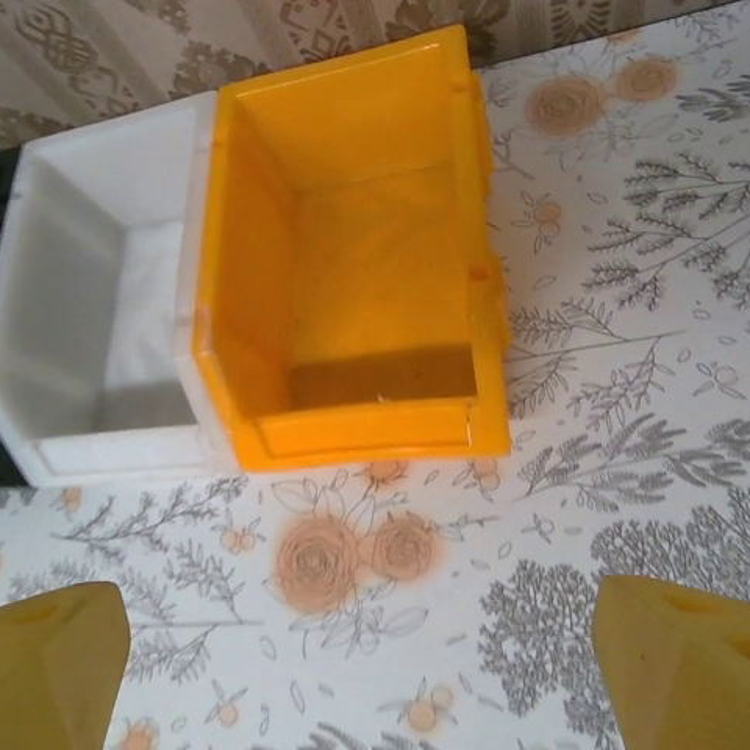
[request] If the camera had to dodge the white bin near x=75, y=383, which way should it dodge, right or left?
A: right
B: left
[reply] A
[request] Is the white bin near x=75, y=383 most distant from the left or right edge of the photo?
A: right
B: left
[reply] A
